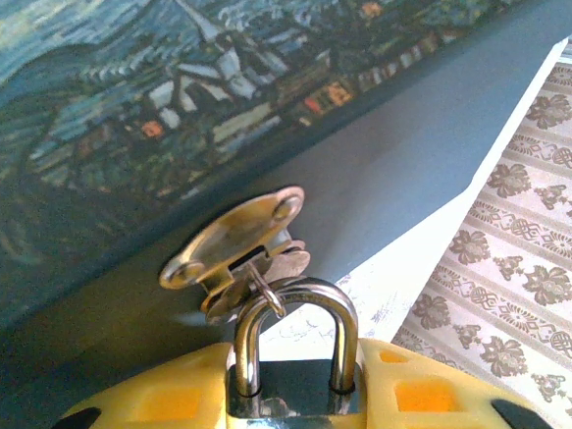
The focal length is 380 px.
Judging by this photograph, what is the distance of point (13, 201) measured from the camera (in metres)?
0.055

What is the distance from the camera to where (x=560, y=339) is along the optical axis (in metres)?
0.601

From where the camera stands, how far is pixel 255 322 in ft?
0.243

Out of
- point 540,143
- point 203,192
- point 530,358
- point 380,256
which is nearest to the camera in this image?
point 203,192

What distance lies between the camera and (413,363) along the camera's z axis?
7.7 centimetres

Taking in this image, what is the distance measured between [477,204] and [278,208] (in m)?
0.751

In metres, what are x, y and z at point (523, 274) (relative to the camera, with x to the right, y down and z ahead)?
(0.410, 0.103, 0.651)

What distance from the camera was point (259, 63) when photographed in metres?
0.063

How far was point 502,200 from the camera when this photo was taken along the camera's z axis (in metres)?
0.698

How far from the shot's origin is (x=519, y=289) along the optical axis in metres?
0.649

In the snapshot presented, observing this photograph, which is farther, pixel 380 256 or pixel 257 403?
pixel 380 256

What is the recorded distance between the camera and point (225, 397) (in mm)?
71

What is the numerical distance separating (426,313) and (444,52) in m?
0.734

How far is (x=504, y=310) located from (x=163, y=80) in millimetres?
738

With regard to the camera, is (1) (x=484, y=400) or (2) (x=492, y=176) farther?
(2) (x=492, y=176)

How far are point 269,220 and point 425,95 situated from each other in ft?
0.118

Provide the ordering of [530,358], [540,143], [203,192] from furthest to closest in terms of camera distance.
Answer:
[540,143]
[530,358]
[203,192]

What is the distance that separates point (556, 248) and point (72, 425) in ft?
2.475

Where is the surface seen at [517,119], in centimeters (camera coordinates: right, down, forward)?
(39.1, -16.1, 64.0)

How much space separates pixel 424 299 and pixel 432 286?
3.1cm

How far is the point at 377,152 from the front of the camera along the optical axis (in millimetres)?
74

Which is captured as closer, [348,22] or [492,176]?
[348,22]

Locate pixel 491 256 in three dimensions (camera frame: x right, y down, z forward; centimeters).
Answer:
(37.2, 7.7, 68.6)
